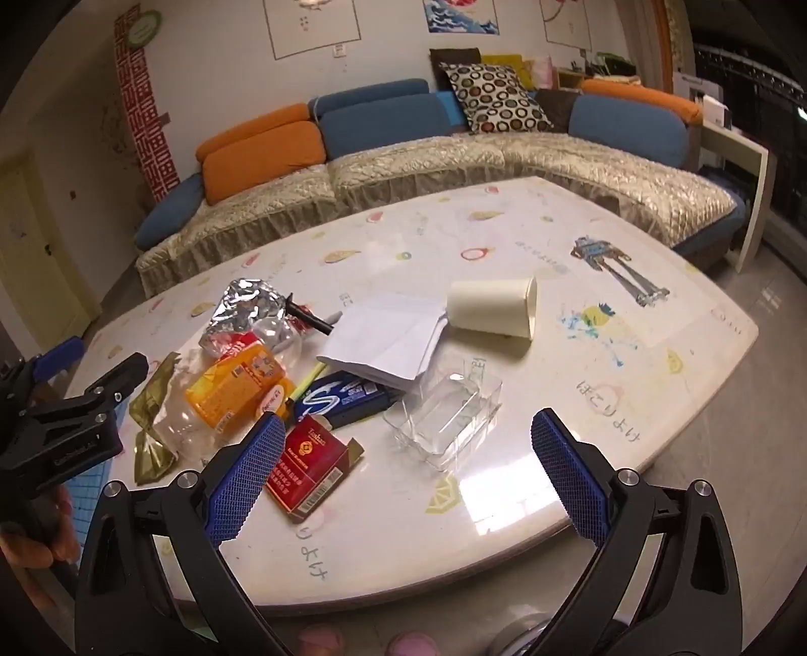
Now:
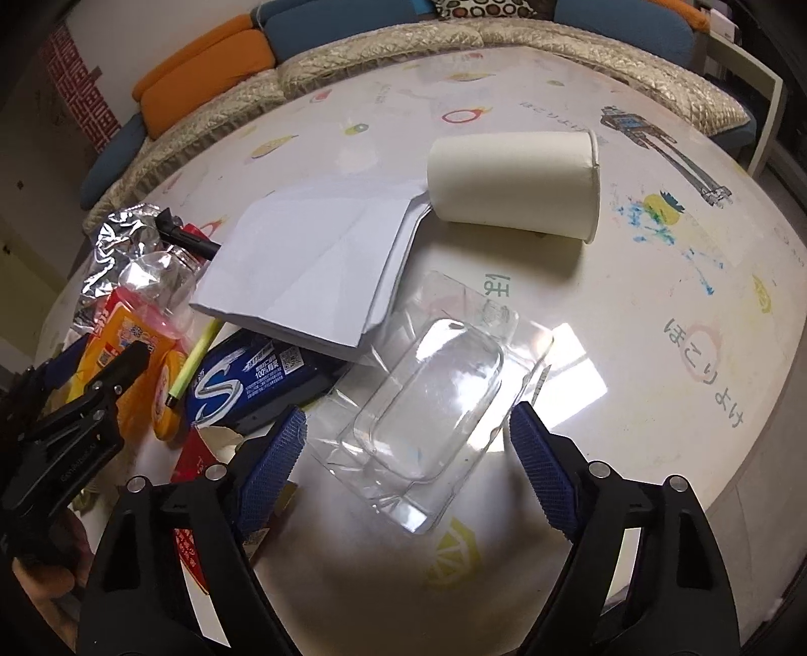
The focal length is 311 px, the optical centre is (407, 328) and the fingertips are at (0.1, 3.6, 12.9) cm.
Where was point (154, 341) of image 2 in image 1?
[275, 369]
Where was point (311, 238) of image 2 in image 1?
[388, 330]
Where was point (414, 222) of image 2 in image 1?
[440, 327]
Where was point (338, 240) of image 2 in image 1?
[404, 334]
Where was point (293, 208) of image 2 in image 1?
[375, 312]
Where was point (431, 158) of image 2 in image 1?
[449, 294]
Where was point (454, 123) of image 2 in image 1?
[468, 260]
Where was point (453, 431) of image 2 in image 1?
[455, 432]
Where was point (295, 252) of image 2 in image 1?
[379, 335]
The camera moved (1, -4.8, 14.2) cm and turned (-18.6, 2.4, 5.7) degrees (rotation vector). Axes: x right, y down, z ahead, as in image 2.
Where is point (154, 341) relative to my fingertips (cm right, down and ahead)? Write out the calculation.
Same point in image 1: (275, 369)
Lens distortion: too large to triangulate
Estimated depth ≈ 14.4 cm
Right of the camera ≈ -15.6 cm
Down from the camera ≈ 0.8 cm
From the fingertips = (right, down, depth) - fingertips = (-15.6, 0.8, 14.4) - (0.1, 3.6, 12.9) = (-15.7, -2.8, 1.5) cm
Between the fingers? no
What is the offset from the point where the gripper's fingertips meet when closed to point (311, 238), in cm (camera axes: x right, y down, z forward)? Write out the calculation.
Same point in image 1: (388, 330)
Lens distortion: too large to triangulate
Estimated depth ≈ 13.8 cm
Right of the camera ≈ -4.5 cm
Down from the camera ≈ -4.3 cm
From the fingertips = (right, down, depth) - fingertips = (-4.5, -4.3, 13.8) - (0.1, 3.6, 12.9) = (-4.6, -7.9, 0.9) cm
Between the fingers? no
